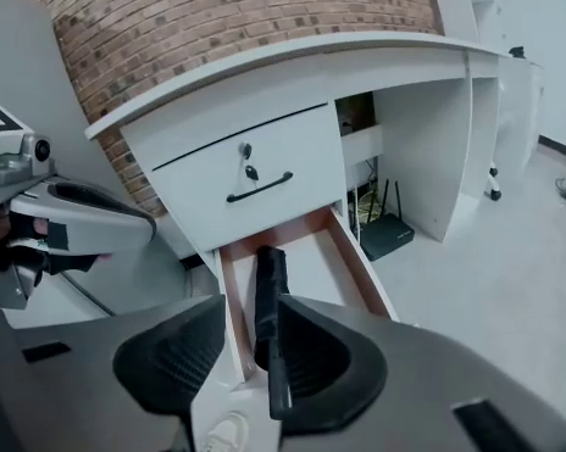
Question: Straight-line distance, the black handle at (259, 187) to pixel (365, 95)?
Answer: approx. 83 cm

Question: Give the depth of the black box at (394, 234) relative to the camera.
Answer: approx. 80 cm

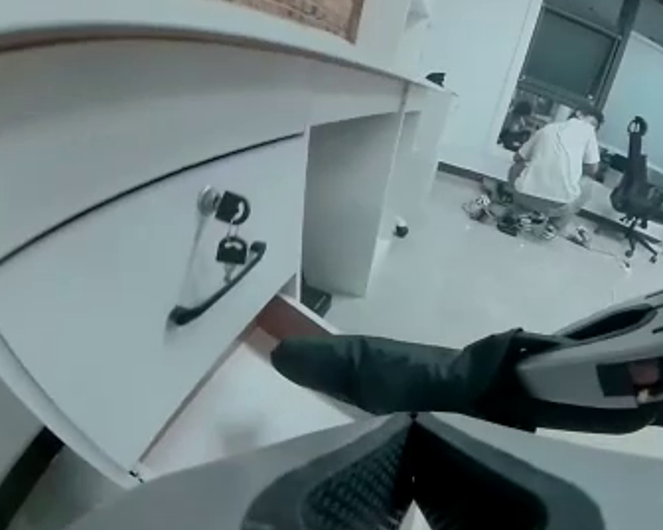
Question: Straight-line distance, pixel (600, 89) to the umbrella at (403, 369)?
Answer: approx. 355 cm

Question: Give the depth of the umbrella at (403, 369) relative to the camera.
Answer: approx. 22 cm

